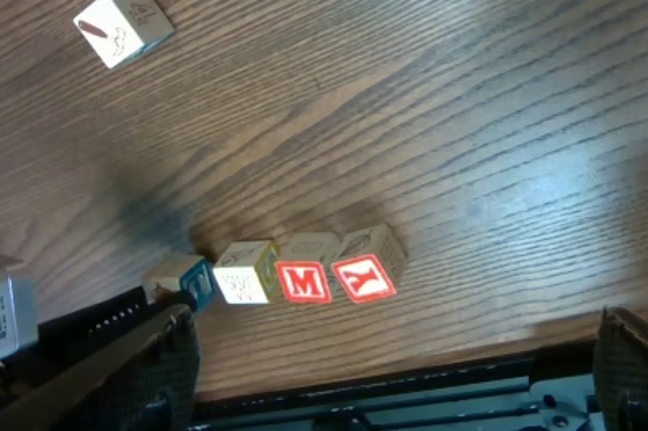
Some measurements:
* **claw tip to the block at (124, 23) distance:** 23.7 cm.
